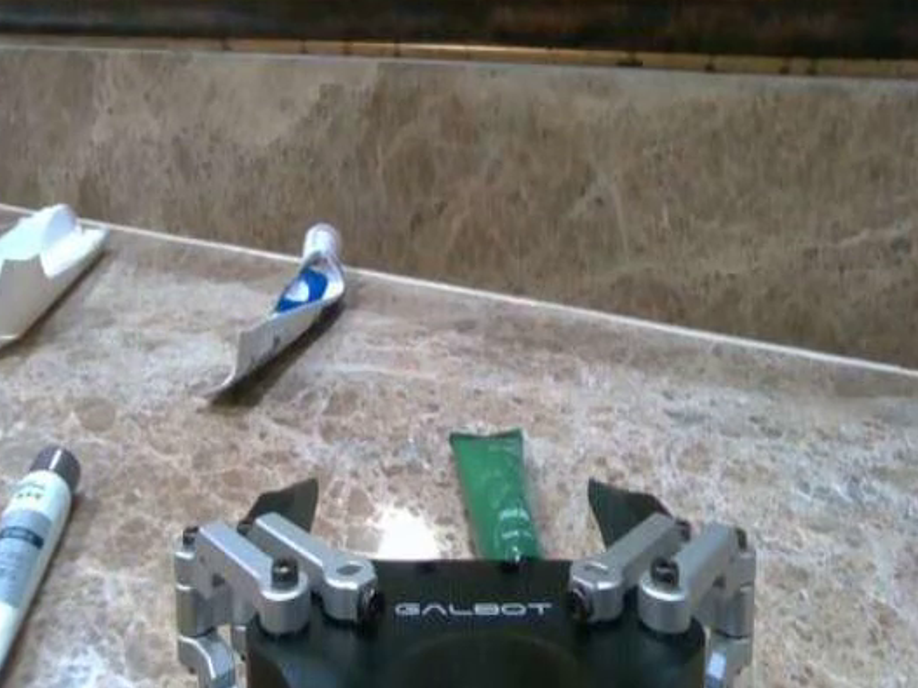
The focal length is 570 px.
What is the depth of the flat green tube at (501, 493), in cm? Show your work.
Physical size ≈ 3.0 cm
Endpoints: (462, 500), (528, 489)
Apparent size = √((528 - 462)² + (500 - 489)²) = 67 px
Depth = focal length × physical size / apparent size = 570 × 3.0 / 67 = 25.5 cm
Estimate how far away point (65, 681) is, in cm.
20.5
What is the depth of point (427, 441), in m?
0.299
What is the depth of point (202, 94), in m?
0.457
